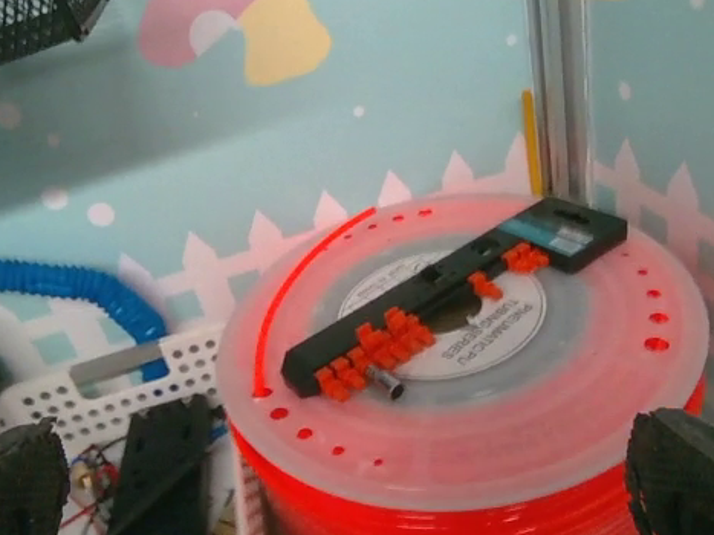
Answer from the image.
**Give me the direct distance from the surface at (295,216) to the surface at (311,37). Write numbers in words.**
fifteen centimetres

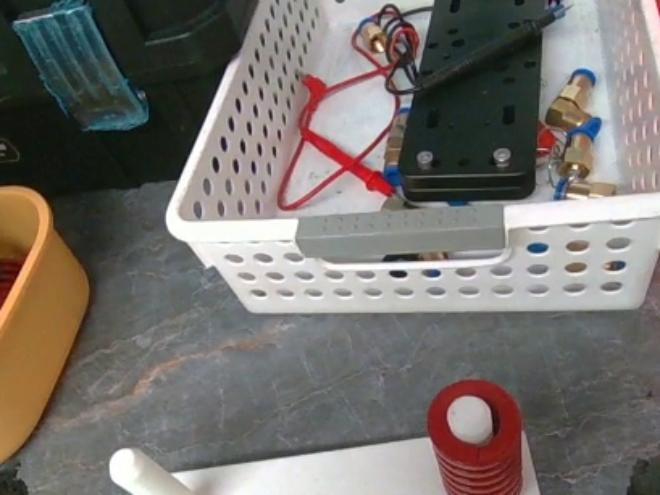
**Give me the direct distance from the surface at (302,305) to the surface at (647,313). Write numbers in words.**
sixteen centimetres

